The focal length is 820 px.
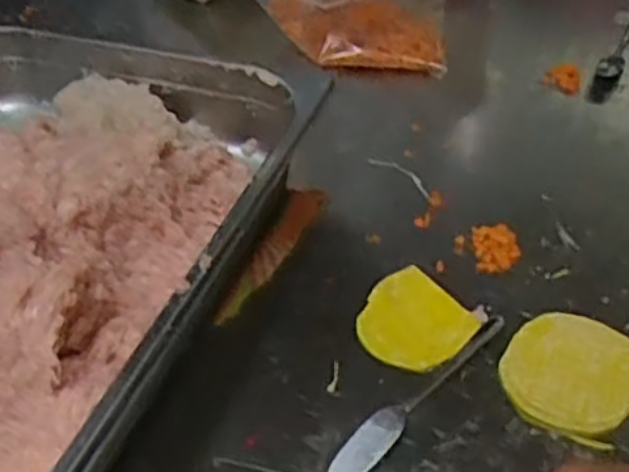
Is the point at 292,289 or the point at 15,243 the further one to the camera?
the point at 292,289

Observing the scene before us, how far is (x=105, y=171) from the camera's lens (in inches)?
18.40

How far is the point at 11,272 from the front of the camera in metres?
0.394

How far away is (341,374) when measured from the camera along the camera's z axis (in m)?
0.459

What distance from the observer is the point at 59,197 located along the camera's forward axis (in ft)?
1.468

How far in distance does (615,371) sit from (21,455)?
0.310m

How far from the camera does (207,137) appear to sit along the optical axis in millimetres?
599

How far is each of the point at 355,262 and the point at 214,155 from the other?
11.5cm

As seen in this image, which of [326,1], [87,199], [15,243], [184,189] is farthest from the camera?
[326,1]

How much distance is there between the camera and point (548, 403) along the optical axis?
1.429 feet

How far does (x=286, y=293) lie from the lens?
0.505 metres

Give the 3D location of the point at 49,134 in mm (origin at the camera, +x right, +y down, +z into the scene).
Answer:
(-157, -60, 483)

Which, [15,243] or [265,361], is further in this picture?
[265,361]

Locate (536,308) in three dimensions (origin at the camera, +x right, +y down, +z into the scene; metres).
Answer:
(0.130, 0.043, 0.487)

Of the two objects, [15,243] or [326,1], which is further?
[326,1]

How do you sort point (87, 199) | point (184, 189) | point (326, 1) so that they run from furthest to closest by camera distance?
point (326, 1), point (184, 189), point (87, 199)

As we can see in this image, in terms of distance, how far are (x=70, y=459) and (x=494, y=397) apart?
0.735 feet

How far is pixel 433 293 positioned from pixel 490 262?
4.4 cm

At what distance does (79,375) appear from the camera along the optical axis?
0.390 m

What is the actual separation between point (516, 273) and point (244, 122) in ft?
0.729

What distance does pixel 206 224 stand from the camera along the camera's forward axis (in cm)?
50.1

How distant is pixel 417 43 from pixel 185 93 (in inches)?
8.06

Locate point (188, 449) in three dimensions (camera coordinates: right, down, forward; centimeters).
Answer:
(-6.5, 11.0, 42.3)
